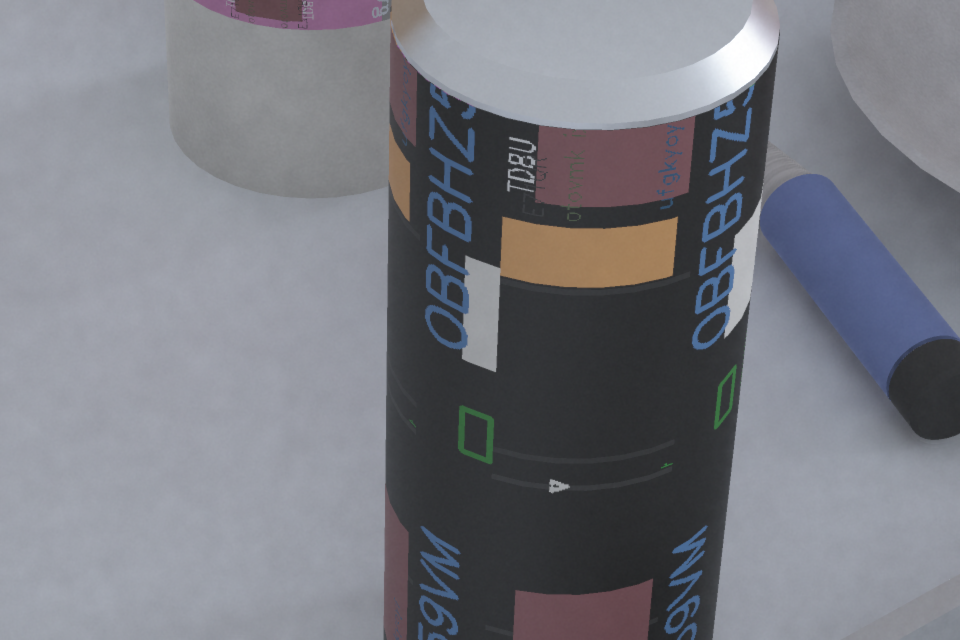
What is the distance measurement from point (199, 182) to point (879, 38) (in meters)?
0.144

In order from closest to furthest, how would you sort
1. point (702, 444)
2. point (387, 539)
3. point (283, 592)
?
1. point (702, 444)
2. point (387, 539)
3. point (283, 592)

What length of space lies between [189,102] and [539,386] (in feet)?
0.648

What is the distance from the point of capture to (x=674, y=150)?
374 mm

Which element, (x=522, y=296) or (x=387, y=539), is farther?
(x=387, y=539)

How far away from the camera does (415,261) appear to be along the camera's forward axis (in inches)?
15.67

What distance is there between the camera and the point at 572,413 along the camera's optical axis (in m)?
0.399

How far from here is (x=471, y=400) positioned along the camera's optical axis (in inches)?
15.86

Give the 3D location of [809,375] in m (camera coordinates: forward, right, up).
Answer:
(0.535, 0.062, -0.010)

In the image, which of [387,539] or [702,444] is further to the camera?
[387,539]

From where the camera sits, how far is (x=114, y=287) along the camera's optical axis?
0.550 meters

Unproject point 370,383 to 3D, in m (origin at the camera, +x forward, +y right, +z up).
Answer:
(0.530, -0.020, -0.012)

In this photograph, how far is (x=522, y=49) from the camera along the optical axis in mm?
375

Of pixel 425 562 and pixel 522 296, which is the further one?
pixel 425 562

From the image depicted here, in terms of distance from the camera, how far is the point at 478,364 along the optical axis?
39.8cm

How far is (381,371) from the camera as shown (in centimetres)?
53.3

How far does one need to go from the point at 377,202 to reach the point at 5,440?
0.099m

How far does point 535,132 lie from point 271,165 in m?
0.206

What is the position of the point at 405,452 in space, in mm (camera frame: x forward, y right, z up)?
(422, -11, -20)

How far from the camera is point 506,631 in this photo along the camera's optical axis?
42.7 cm

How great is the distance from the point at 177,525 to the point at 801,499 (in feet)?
0.362

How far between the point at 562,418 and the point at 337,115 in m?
0.177

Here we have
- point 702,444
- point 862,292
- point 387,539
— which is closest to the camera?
point 702,444
